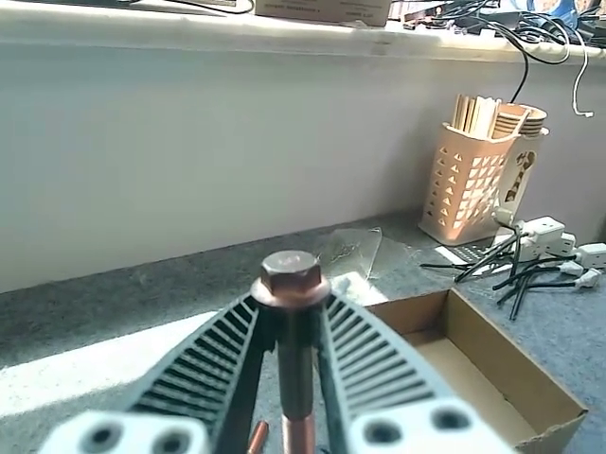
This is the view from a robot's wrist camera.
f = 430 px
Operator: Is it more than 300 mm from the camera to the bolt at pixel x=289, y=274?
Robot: no
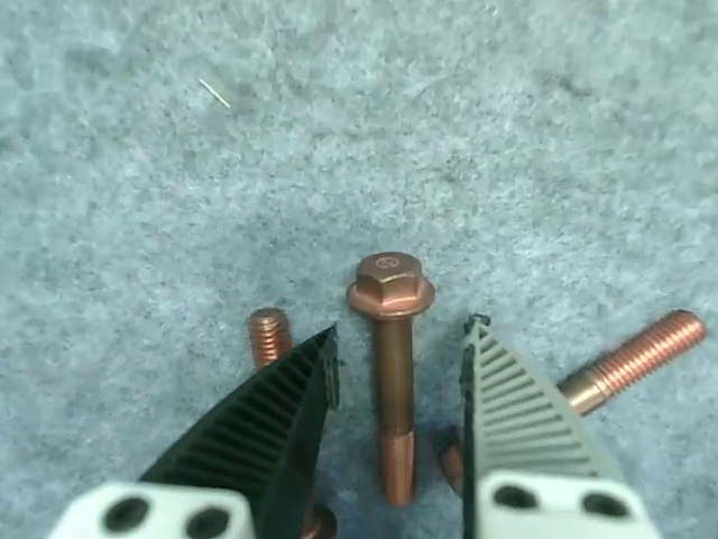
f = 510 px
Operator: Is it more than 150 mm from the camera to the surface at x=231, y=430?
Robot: no
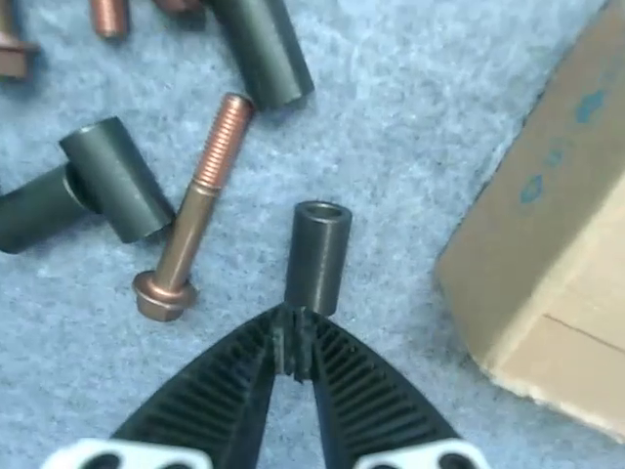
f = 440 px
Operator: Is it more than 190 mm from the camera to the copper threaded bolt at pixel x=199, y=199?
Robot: no
